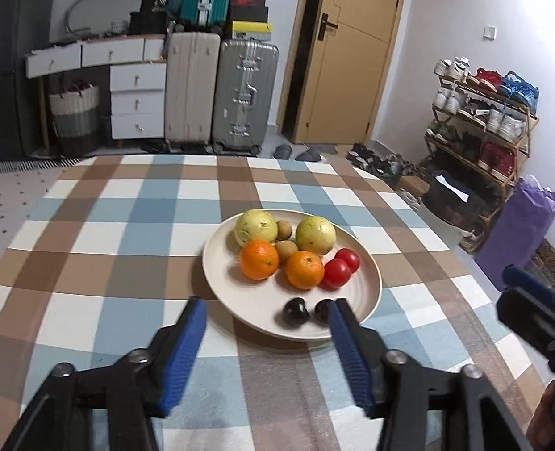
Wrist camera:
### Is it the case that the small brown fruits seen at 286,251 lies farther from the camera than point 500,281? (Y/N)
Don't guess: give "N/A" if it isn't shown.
N

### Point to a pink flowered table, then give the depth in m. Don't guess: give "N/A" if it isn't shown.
N/A

